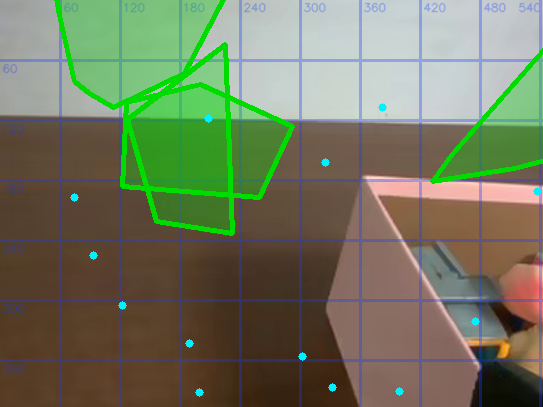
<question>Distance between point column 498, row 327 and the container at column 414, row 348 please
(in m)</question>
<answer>0.059</answer>
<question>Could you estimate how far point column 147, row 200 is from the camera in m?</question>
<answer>0.468</answer>
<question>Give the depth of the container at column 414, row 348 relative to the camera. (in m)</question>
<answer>0.261</answer>
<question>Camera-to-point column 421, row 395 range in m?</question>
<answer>0.253</answer>
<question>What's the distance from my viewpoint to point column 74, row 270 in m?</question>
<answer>0.376</answer>
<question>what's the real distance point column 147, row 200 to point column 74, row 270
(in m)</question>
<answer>0.108</answer>
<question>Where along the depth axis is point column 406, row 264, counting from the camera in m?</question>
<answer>0.273</answer>
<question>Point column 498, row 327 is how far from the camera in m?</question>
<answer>0.295</answer>
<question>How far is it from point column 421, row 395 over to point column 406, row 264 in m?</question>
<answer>0.058</answer>
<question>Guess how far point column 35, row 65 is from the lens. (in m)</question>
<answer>0.543</answer>
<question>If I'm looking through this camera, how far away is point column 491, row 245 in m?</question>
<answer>0.370</answer>
